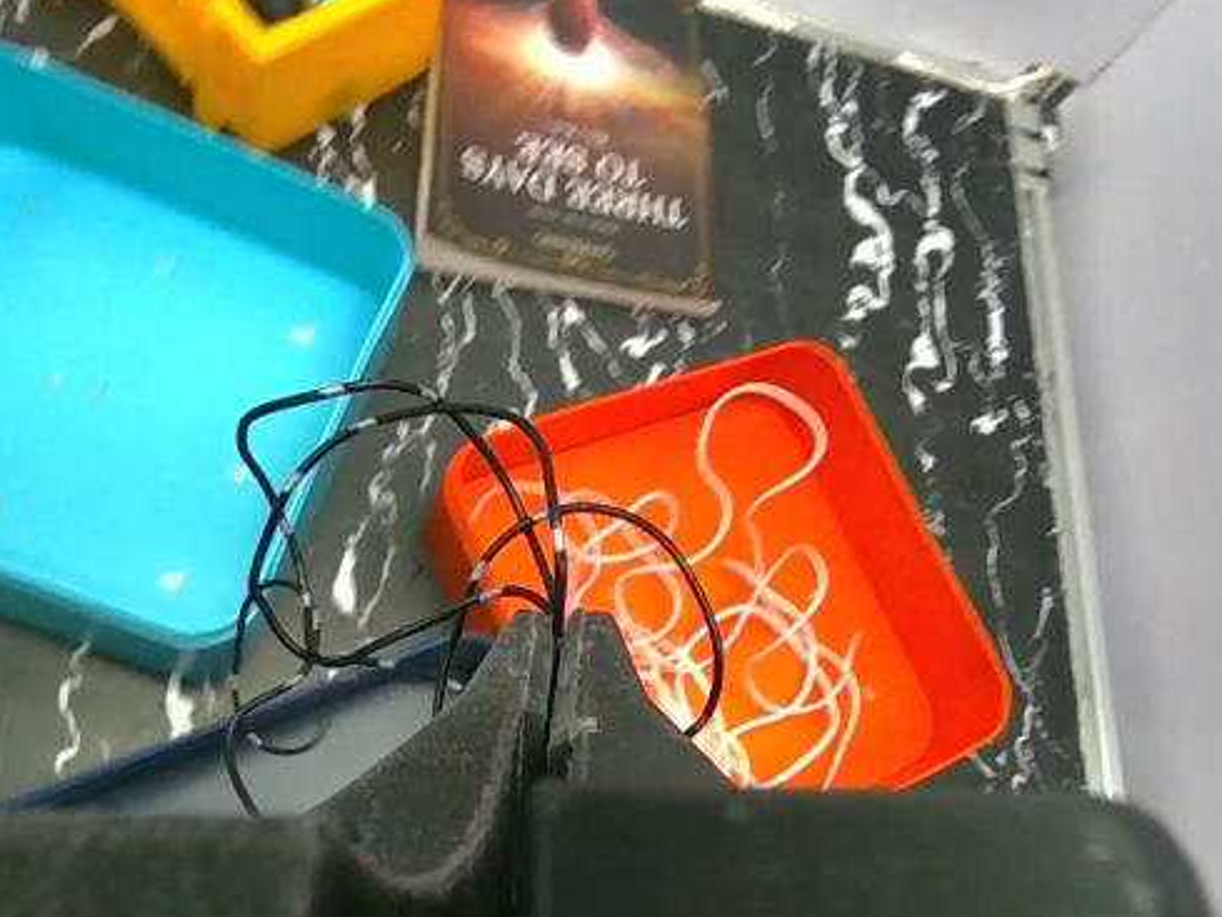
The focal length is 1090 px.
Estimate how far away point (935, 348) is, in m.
0.567
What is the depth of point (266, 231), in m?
0.452
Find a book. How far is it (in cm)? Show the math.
Pixel: (566, 118)
Edges: (431, 89), (709, 135)
Size in the image = √((709 - 431)² + (135 - 89)²) = 282 px
Physical size ≈ 14.5 cm
Distance from the camera = focal length × physical size / size in the image = 1090 × 14.5 / 282 = 56.0 cm
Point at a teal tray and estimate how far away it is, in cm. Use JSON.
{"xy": [66, 276], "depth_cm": 43.0}
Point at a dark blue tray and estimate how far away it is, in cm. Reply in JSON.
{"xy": [368, 708], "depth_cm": 40.8}
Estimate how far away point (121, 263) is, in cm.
43.9
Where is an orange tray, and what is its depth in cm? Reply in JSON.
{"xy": [868, 693], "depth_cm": 47.5}
